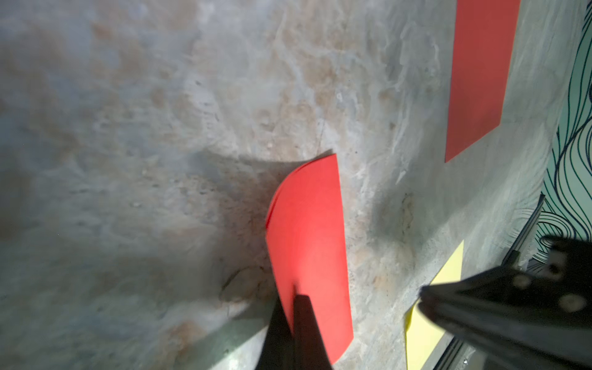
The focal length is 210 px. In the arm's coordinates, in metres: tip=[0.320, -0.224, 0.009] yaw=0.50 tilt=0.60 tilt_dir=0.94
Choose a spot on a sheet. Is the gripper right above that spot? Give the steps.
Sheet: at (307, 237)
Going straight down, the gripper lands at: (286, 297)
Gap right in the picture ~ 0.010 m
Gap up in the picture ~ 0.029 m
Picture right, in the arm's axes = (cos(yaw), sin(yaw)) = (cos(0.50), sin(0.50)) = (0.878, 0.479)
Picture up, in the arm's axes = (-sin(yaw), cos(yaw)) = (-0.479, 0.878)
Move = gap right * picture right + gap up * picture up = 0.010 * (0.878, 0.479) + 0.029 * (-0.479, 0.878) = (-0.005, 0.030) m
Goal = tip + move = (0.320, -0.224) + (-0.005, 0.030) = (0.315, -0.194) m
Distance to move = sqrt((-0.005)**2 + 0.030**2) = 0.030 m
Lined up (within 0.02 m)? 0.030 >= 0.02, so no
